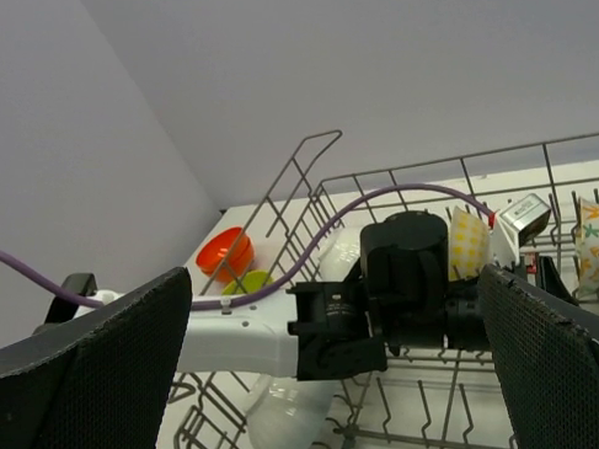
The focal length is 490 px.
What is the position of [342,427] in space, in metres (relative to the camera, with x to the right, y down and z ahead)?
(0.052, 0.242, 0.583)

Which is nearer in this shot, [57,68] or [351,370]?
[351,370]

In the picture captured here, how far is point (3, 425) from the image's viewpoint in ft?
0.229

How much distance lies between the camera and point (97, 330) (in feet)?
0.319

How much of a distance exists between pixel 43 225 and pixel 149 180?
0.857ft

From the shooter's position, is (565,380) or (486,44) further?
(486,44)

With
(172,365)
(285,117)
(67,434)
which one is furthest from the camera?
(285,117)

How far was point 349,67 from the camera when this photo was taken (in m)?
0.864

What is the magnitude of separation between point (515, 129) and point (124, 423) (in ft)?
2.770

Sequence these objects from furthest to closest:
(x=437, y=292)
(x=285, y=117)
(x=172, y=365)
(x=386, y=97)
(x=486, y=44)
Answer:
(x=285, y=117)
(x=386, y=97)
(x=486, y=44)
(x=437, y=292)
(x=172, y=365)

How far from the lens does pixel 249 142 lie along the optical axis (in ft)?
3.597

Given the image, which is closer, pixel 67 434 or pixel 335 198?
pixel 67 434

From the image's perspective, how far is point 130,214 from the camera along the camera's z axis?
109.4 centimetres

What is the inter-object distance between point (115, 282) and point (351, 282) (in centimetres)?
74.3

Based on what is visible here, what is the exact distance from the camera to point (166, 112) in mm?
1138

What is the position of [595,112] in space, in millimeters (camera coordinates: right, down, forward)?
(479, -181, 734)

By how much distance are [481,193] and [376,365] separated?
1.586ft

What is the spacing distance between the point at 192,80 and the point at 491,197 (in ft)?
2.161

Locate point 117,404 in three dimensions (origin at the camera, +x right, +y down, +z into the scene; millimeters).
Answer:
(-37, 37, 103)

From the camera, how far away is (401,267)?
38.4 cm

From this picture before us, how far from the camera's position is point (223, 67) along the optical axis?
0.983 m

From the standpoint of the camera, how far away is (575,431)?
8.6 centimetres

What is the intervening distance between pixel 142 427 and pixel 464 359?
527 millimetres
